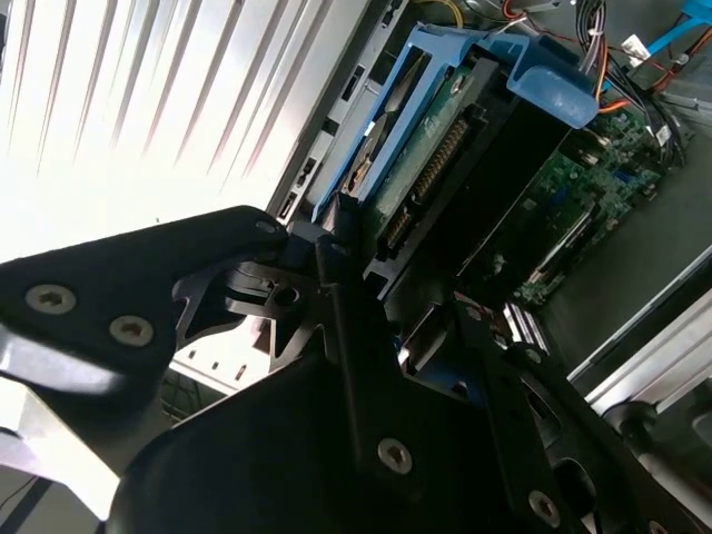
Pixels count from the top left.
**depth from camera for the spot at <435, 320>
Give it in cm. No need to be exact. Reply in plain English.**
The camera is 13 cm from the spot at <435, 320>.

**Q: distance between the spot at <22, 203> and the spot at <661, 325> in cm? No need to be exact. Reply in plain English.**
~76 cm

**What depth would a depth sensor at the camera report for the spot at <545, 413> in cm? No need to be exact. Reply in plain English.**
Around 10 cm.

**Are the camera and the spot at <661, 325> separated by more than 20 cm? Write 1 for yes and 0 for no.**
1

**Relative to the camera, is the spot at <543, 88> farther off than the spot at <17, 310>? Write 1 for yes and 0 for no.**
1

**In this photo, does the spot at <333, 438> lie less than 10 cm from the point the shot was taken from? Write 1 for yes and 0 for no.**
1

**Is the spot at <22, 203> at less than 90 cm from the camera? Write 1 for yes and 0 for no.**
1

